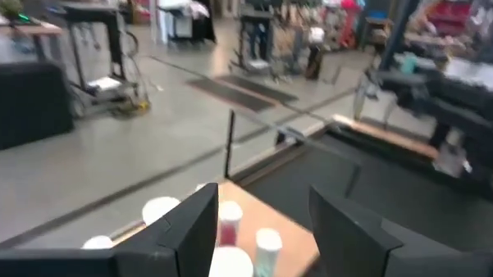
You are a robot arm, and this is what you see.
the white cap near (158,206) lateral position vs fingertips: Left by 11 cm
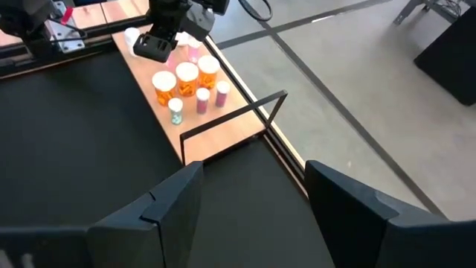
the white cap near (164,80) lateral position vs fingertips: Left by 15 cm
